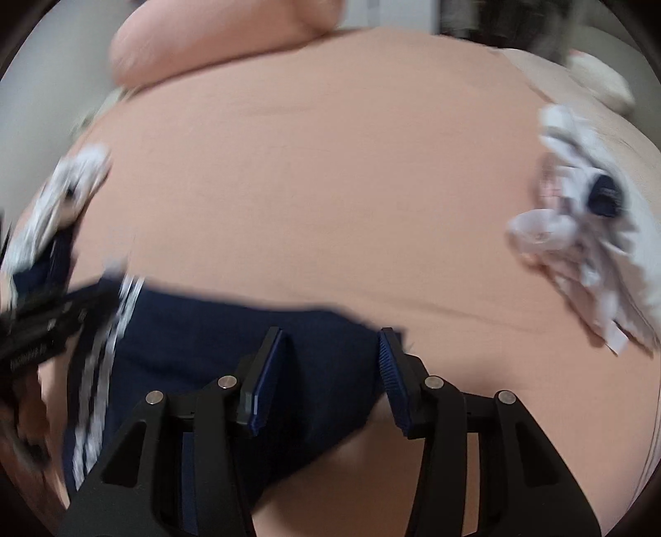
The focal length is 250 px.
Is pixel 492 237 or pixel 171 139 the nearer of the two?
pixel 492 237

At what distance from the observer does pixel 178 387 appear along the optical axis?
147 mm

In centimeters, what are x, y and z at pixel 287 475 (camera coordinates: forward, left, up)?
(12.4, 2.8, -13.0)

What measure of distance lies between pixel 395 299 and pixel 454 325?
0.05 m

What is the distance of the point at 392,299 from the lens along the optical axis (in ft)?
0.56

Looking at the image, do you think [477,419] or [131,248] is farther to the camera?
[131,248]

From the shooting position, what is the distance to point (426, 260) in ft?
0.60

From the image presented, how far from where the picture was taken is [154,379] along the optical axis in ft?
0.49

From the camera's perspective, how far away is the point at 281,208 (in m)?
0.21

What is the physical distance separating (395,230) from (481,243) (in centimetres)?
7.6

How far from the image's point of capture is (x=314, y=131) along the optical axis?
26.2 cm

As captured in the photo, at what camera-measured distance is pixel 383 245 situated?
191 millimetres

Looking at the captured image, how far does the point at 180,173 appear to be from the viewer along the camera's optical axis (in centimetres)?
24.7

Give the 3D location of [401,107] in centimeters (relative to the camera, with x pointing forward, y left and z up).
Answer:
(28.8, -9.7, 23.3)

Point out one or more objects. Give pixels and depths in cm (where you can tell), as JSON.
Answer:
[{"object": "shorts", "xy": [206, 330], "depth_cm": 16.3}, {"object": "crumpled white patterned garment", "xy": [586, 215]}]

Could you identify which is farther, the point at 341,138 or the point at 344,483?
the point at 341,138

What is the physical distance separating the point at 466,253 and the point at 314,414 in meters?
0.16

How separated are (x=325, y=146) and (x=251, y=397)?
252mm
